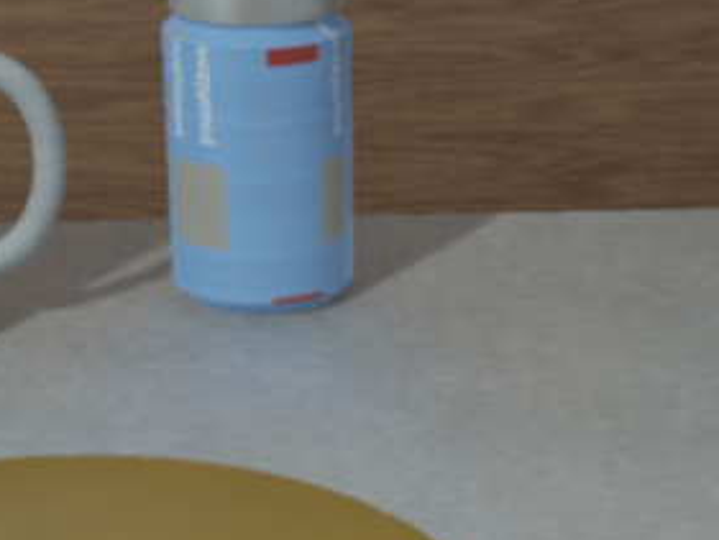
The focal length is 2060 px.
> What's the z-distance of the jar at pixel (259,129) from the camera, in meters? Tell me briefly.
0.650 m or so.
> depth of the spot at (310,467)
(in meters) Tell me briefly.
Roughly 0.568 m from the viewpoint.
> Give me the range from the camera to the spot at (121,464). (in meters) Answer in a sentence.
I'd estimate 0.527 m.
